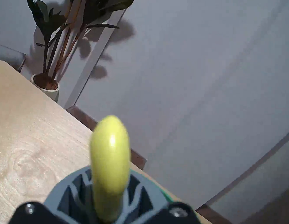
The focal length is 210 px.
The utensil located at (110,163) lies at a distance from pixel (269,65) of about 1.3 m.
Pixel (87,120) sits 1.8 m from the camera.
The depth of pixel (275,64) is 1.2 m.
